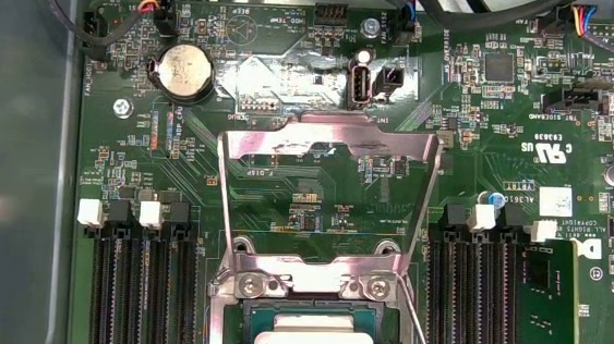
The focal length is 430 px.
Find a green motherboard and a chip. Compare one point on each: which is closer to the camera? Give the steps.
Green motherboard: pixel (540, 326), depth ~ 14.7 cm
Chip: pixel (498, 62), depth ~ 17.1 cm
Depths: 14.7 < 17.1
Closer: green motherboard
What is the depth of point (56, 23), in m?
0.149
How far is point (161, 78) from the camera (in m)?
0.161
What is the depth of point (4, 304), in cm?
12.6
